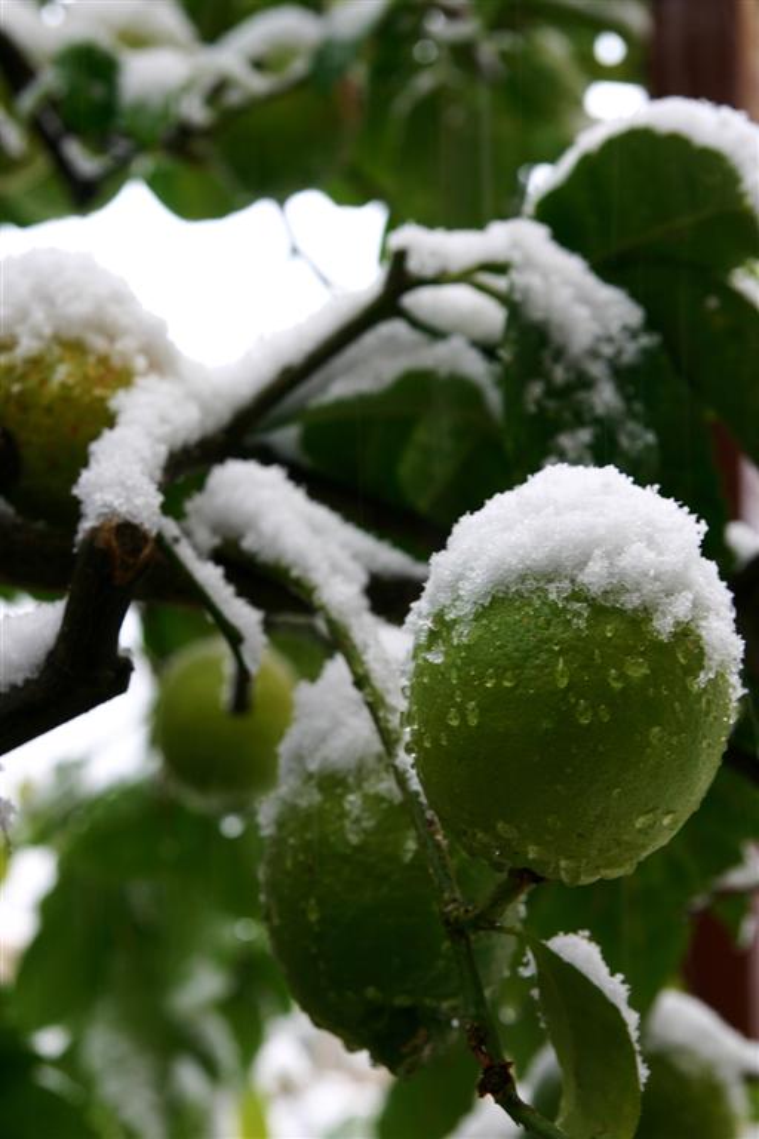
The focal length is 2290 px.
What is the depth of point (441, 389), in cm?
55.7
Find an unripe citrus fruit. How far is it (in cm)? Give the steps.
Pixel: (356, 887)
Endpoints: (306, 685), (400, 1068)
Size in pixels = √((400 - 306)² + (1068 - 685)²) = 394 px
Physical size ≈ 7.5 cm
Depth = focal length × physical size / size in pixels = 2290 × 7.5 / 394 = 43.6 cm
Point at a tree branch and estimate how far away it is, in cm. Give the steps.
Pixel: (435, 859)
Endpoints: (279, 565), (537, 1135)
Size in pixels = √((537 - 279)² + (1135 - 565)²) = 626 px
Physical size ≈ 10.2 cm
Depth = focal length × physical size / size in pixels = 2290 × 10.2 / 626 = 37.3 cm
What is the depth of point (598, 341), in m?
0.498
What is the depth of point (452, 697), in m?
0.363
